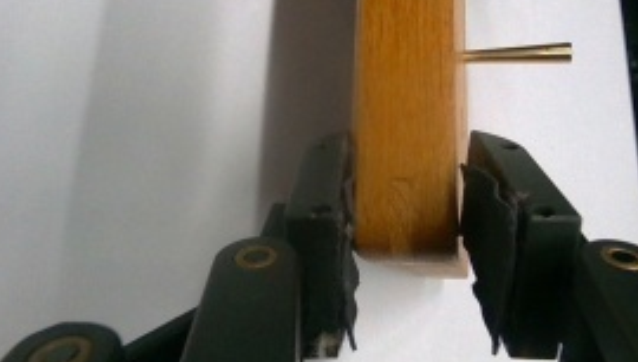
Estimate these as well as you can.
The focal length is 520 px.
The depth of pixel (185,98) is 5.8 inches.
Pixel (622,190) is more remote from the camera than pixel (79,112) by 10.2 inches.
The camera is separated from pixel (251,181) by 6.3 inches.
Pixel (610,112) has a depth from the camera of 15.4 inches.
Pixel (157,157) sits 5.6 inches from the camera.
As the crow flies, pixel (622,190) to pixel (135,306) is 15.1 inches.
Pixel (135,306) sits 5.3 inches from the camera.
